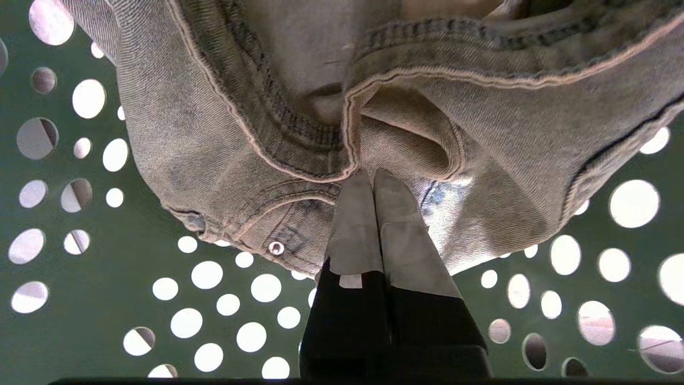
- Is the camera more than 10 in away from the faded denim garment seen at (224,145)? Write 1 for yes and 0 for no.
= 0
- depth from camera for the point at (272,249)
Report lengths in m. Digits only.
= 0.181
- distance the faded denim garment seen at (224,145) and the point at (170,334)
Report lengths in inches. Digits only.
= 4.7
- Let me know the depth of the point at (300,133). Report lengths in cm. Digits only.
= 15.2
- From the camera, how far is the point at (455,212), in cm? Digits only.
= 17.1
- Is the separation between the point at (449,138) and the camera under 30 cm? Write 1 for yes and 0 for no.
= 1
